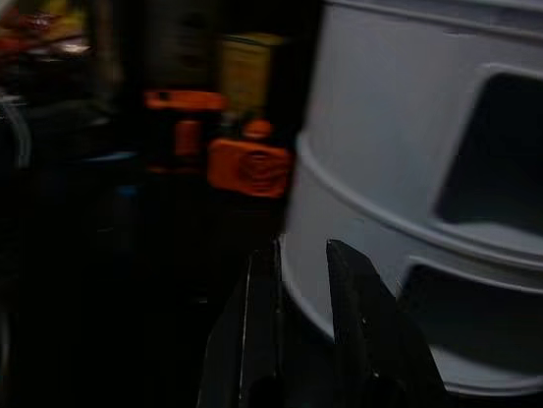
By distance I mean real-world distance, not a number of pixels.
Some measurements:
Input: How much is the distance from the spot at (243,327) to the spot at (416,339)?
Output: 3.2 cm
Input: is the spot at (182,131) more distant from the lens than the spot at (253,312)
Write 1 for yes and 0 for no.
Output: 1
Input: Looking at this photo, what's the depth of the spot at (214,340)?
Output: 7.3 cm
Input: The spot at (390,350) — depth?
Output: 7.0 cm
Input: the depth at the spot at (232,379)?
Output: 6.5 cm
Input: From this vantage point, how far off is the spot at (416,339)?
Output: 7.3 cm
